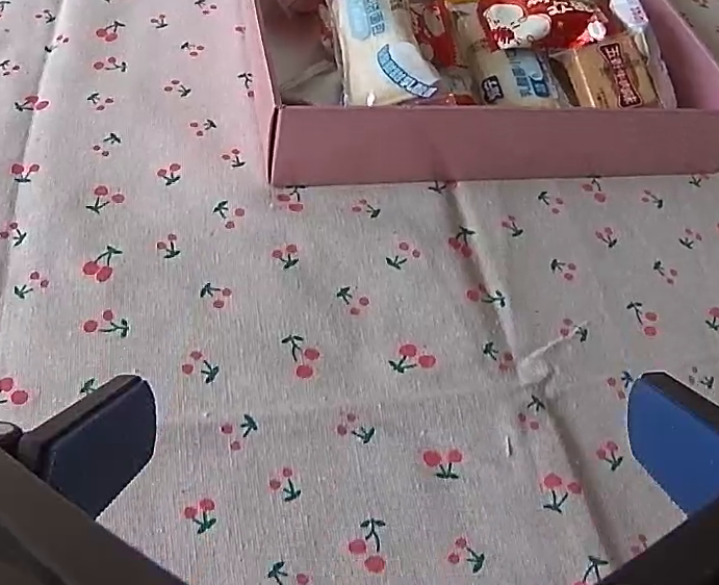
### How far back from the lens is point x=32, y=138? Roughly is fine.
33 cm

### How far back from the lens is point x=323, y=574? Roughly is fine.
24 cm

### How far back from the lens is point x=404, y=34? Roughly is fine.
33 cm

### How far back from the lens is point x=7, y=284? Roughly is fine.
28 cm

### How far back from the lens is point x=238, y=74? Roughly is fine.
37 cm

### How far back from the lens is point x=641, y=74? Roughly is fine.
35 cm

